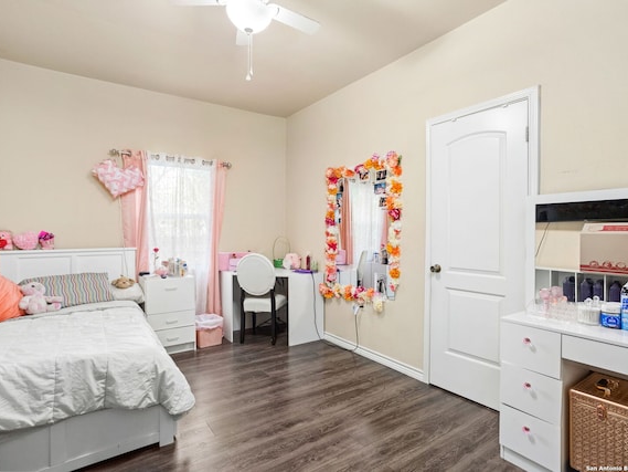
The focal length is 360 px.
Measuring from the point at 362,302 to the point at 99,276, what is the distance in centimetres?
257

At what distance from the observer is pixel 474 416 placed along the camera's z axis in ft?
7.97

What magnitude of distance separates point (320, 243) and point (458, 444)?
2.60 meters

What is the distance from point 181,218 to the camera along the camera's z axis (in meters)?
4.25

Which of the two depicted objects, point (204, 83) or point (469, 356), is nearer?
point (469, 356)

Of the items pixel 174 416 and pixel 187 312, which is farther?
pixel 187 312

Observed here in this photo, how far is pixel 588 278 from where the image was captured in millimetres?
1966

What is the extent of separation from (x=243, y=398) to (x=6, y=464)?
4.43 ft

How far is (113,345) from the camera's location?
2.18 m

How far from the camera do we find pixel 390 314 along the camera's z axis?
11.0ft

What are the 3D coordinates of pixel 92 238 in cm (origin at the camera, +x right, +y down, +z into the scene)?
(-229, 2, 383)

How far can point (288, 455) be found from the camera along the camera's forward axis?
2039 mm

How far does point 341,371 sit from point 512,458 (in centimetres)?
154

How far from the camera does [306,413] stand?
8.18 feet

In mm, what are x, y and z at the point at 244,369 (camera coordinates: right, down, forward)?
(-630, 1217, 3309)

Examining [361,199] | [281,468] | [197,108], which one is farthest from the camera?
[197,108]

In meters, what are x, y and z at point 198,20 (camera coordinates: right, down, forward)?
(-0.84, -1.57, 2.66)

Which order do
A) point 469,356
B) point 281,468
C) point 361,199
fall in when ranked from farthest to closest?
point 361,199 > point 469,356 > point 281,468

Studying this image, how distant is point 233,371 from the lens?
3261 mm

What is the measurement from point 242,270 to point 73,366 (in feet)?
6.76

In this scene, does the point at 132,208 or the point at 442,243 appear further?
the point at 132,208

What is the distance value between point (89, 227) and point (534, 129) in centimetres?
409

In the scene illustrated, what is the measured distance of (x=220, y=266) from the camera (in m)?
4.46
